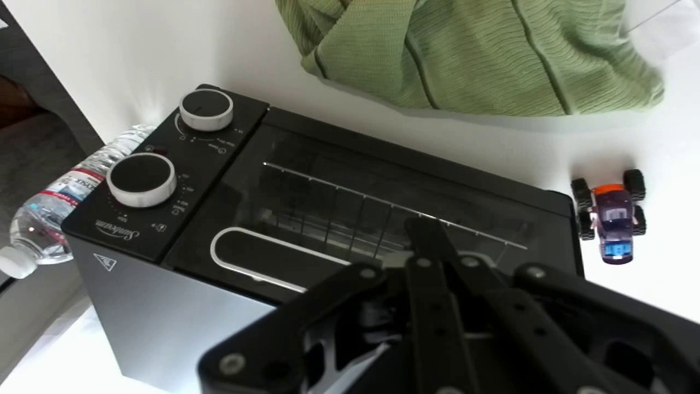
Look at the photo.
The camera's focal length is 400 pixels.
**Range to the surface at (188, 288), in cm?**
around 26.6 cm

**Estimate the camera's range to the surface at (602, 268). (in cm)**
around 42.6 cm

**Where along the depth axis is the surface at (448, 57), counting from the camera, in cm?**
around 31.4 cm

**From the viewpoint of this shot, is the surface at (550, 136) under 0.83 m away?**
yes

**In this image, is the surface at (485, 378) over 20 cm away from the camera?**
no

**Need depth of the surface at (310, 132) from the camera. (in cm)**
around 36.6 cm

